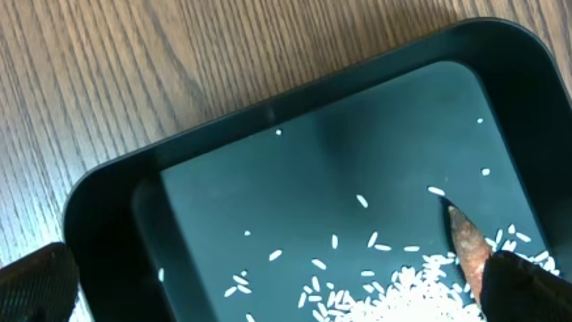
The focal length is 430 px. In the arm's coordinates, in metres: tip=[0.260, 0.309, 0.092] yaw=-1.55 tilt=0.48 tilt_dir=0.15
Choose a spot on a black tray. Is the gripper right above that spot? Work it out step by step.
Black tray: pixel (479, 70)
Going straight down, the gripper lands at: (293, 196)
Offset right in the picture ≈ 0.079 m
Offset up in the picture ≈ 0.056 m
Picture right, in the arm's axes = (cos(yaw), sin(yaw)) = (cos(-1.55), sin(-1.55)) = (0.021, -1.000)
Picture up, in the arm's axes = (-sin(yaw), cos(yaw)) = (1.000, 0.021)
Move = offset right × picture right + offset up × picture up = 0.079 × (0.021, -1.000) + 0.056 × (1.000, 0.021) = (0.058, -0.078) m
Target = tip + move = (0.260, 0.309) + (0.058, -0.078) = (0.318, 0.231) m
Length of the move = √(0.058² + (-0.078)²) = 0.097 m
Lined up (within 0.02 m)? 0.097 ≥ 0.02, so no
